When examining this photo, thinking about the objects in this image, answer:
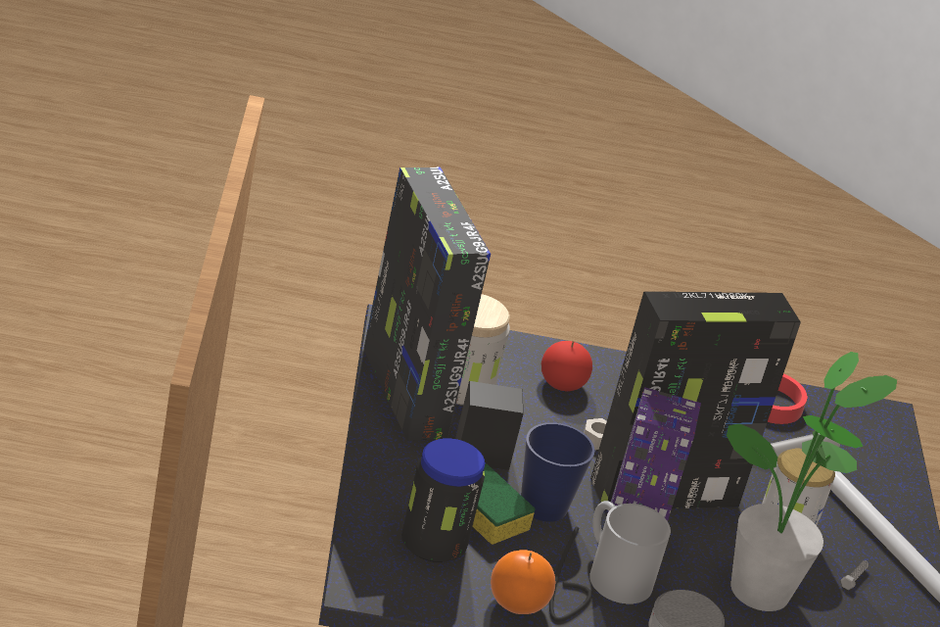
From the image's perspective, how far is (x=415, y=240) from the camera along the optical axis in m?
2.684

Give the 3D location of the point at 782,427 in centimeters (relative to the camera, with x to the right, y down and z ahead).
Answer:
(42.5, 15.5, 292.3)

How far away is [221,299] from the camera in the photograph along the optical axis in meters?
2.652

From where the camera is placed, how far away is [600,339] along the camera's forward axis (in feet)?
15.454

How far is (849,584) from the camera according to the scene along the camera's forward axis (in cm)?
265.6

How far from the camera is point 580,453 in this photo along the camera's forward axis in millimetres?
2662

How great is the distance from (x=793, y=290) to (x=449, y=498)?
8.761ft

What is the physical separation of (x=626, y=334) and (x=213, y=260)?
235.2 centimetres

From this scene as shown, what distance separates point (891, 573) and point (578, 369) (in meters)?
0.486

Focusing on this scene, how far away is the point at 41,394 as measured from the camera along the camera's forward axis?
164.62 inches

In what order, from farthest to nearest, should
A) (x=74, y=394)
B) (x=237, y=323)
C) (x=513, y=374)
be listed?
(x=237, y=323) > (x=74, y=394) > (x=513, y=374)

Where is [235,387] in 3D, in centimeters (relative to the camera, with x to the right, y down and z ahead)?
(-47.1, 14.8, 431.7)

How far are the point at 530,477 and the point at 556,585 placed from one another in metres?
0.145

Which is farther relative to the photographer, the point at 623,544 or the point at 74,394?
the point at 74,394

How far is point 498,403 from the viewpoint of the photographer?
2.687 metres

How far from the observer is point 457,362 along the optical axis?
2688 millimetres

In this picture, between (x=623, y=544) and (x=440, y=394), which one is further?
(x=440, y=394)
